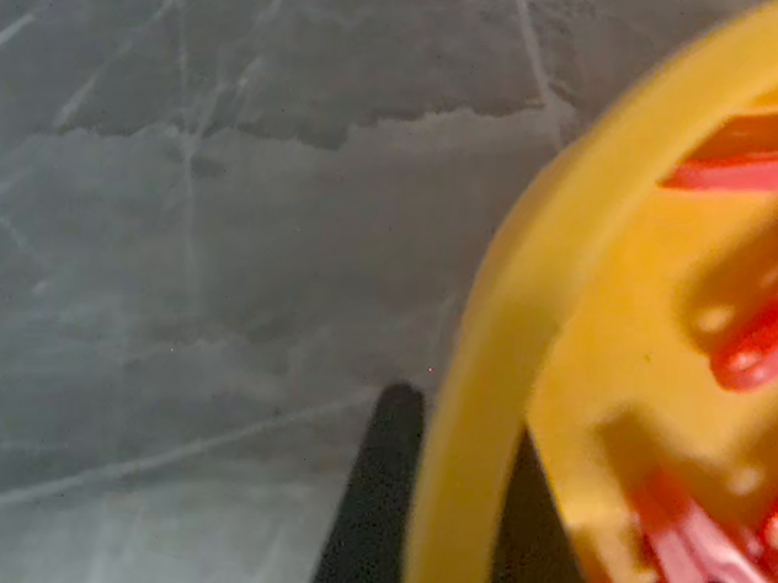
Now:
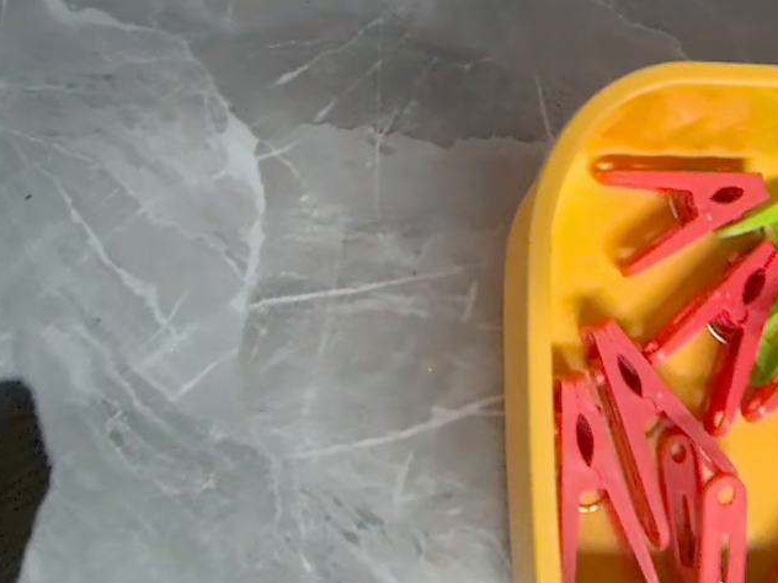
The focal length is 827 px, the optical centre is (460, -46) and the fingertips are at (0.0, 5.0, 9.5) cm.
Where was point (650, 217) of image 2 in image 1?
[772, 237]
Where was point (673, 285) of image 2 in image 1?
out of view
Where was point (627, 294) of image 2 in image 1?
[726, 411]
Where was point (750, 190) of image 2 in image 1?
out of view
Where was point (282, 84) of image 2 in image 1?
out of view
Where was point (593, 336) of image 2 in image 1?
[653, 539]
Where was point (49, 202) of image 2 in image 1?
out of view
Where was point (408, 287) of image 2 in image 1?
[265, 442]
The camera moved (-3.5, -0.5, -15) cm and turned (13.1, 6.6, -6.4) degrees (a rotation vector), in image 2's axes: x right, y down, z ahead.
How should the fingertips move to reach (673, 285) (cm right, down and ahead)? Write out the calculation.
In image 1: out of view, so can't triangulate
Depth by eye ≈ 25.4 cm
Right of the camera ≈ 6.6 cm
Down from the camera ≈ 9.6 cm
Offset = (right, down, depth) − fingertips = (6.6, 9.6, 25.4) − (0.0, 5.0, 9.5) = (6.6, 4.6, 15.9) cm
If I closed now, would that point be between the fingertips? no
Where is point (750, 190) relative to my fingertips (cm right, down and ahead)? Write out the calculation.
In image 1: out of view, so can't triangulate
Depth by eye ≈ 25.5 cm
Right of the camera ≈ 9.0 cm
Down from the camera ≈ 6.8 cm
Offset = (right, down, depth) − fingertips = (9.0, 6.8, 25.5) − (0.0, 5.0, 9.5) = (9.0, 1.8, 16.0) cm
If I closed now, would that point be between the fingertips? no
